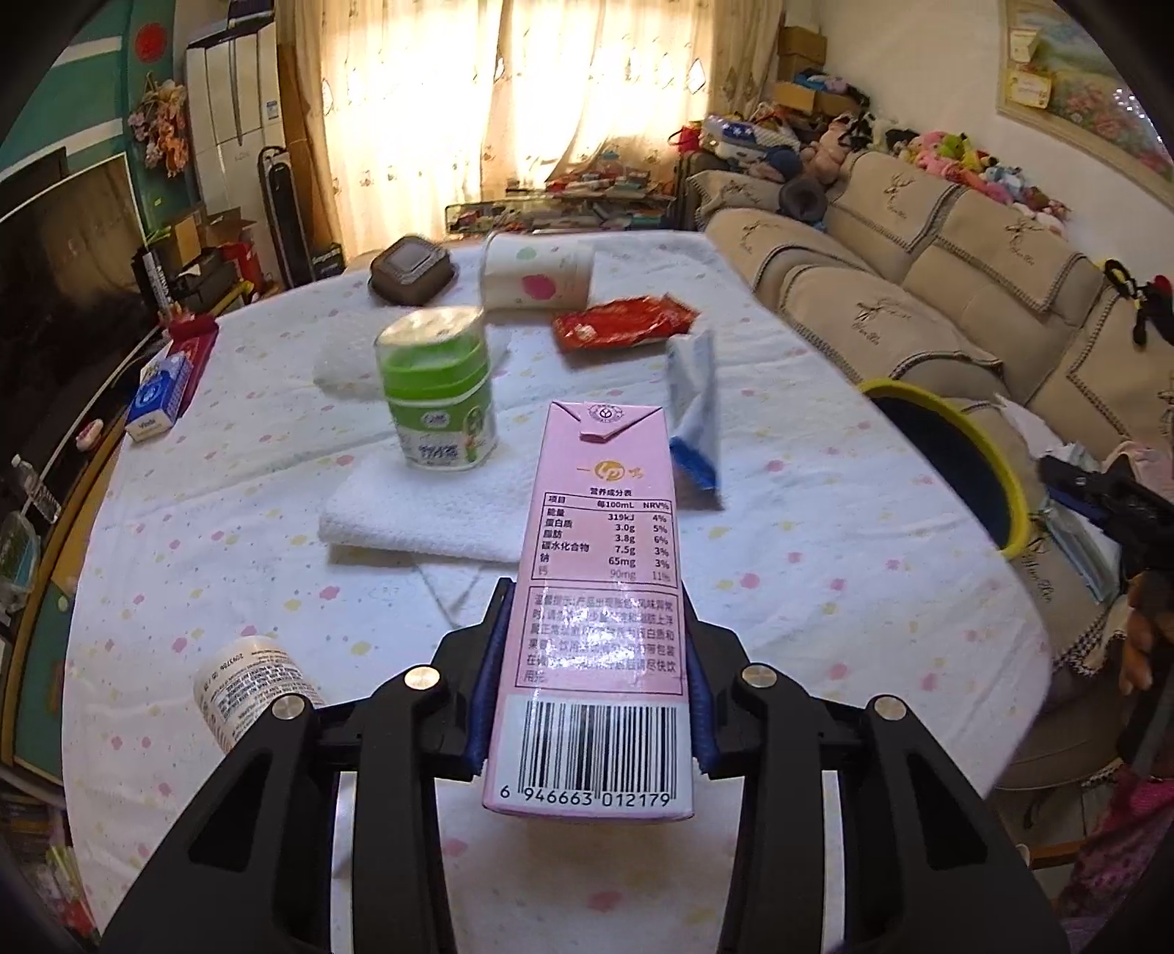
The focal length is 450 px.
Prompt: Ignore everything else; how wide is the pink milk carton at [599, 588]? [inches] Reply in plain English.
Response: Side to side, the width of the pink milk carton at [599, 588] is about 1.5 inches.

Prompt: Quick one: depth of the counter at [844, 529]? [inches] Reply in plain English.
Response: Measured from the camera, the counter at [844, 529] is 8.2 inches away.

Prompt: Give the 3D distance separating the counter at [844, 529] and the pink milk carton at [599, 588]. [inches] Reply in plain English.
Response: Between the counter at [844, 529] and the pink milk carton at [599, 588], the distance is 6.7 inches.

